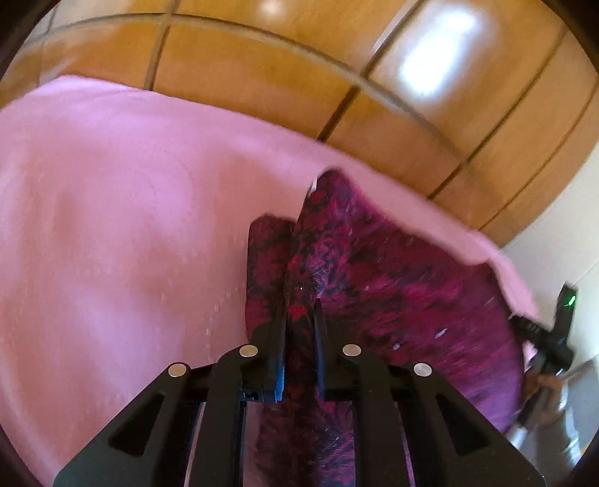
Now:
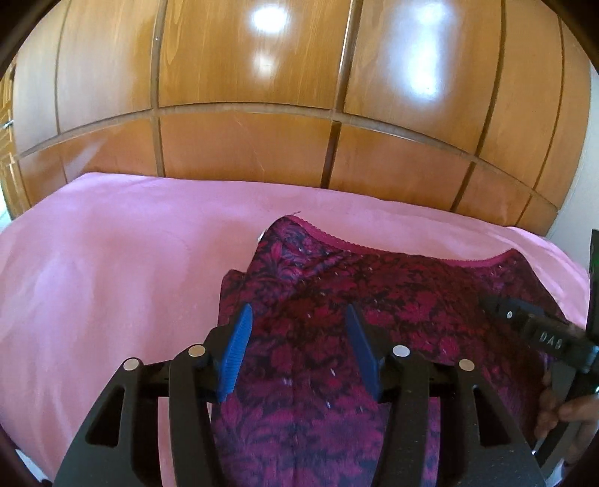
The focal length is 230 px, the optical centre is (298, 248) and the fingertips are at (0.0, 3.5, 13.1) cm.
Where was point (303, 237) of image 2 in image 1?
[351, 195]
